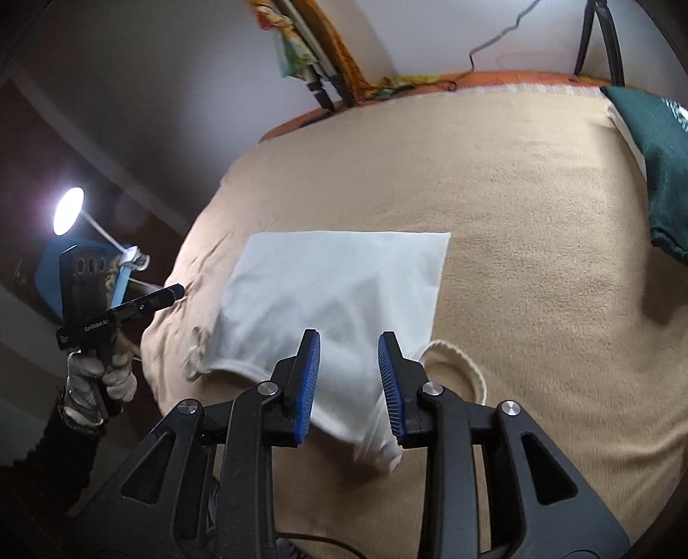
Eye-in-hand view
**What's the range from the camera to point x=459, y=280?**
From the viewpoint of this photo, point x=459, y=280 is 167 millimetres away.

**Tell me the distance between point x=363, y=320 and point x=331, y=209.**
The direct distance between point x=363, y=320 and point x=331, y=209 works out to 131 millimetres.

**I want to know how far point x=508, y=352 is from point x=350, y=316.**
The straight-line distance between point x=508, y=352 and point x=350, y=316 is 109 millimetres.

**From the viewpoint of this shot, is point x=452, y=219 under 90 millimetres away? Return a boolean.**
false

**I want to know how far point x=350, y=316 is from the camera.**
The z-distance from the camera to point x=350, y=316 is 185 millimetres.

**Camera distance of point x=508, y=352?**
From the viewpoint of this photo, point x=508, y=352 is 128 millimetres away.

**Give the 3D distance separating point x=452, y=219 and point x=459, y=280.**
The actual distance between point x=452, y=219 and point x=459, y=280 is close to 54 millimetres.

